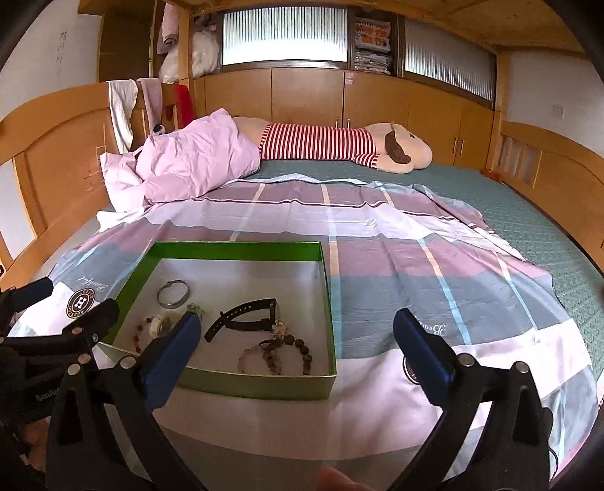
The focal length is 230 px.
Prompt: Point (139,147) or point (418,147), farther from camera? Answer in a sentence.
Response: It's point (418,147).

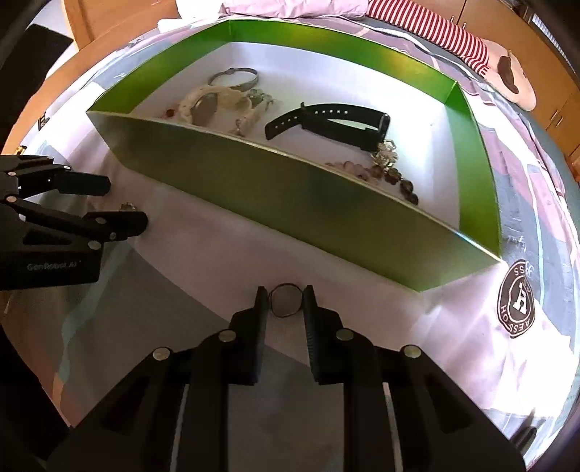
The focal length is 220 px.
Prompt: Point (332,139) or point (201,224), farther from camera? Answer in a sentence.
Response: It's point (332,139).

